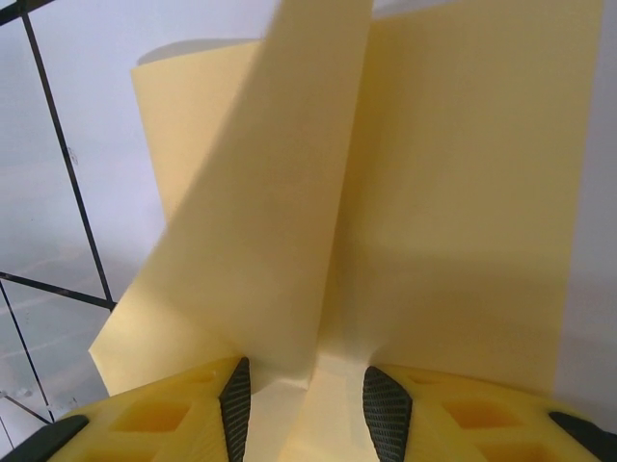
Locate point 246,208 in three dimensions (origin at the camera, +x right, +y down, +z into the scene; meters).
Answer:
(-0.015, -0.006, 0.091)

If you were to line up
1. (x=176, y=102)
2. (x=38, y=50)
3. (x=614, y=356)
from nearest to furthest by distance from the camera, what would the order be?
(x=614, y=356) → (x=176, y=102) → (x=38, y=50)

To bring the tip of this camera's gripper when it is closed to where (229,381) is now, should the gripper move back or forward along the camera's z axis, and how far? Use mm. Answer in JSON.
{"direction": "back", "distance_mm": 17}

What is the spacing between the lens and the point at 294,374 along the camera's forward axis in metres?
0.104

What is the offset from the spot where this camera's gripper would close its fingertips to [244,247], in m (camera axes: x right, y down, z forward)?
(-0.018, -0.031, 0.002)

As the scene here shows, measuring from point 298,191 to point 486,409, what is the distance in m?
0.055

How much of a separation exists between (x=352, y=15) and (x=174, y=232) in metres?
0.073

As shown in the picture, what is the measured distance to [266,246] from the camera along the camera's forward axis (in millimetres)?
91

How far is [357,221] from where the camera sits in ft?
0.256

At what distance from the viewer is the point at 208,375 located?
0.079 metres

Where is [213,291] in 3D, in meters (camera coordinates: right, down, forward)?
(-0.027, 0.016, 0.107)

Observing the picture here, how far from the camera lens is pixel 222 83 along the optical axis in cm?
8.2

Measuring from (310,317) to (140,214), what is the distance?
0.197 feet

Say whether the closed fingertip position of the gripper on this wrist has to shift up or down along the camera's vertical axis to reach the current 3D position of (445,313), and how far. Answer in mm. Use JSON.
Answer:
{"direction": "up", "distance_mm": 19}

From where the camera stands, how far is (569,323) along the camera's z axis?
0.063 metres

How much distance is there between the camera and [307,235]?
85mm

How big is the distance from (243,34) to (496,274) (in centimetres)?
6.7

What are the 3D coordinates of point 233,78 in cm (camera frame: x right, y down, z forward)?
(-1.6, -3.3, 8.1)

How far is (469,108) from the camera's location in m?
0.060

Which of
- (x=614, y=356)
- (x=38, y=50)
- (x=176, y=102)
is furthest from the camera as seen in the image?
(x=38, y=50)

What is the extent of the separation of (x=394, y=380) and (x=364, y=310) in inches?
0.62

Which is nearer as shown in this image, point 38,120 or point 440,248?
point 440,248

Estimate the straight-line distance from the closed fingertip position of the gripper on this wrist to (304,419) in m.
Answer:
0.024

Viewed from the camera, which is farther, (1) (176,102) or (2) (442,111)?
(1) (176,102)

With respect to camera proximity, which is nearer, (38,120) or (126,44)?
(126,44)

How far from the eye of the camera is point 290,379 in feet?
0.344
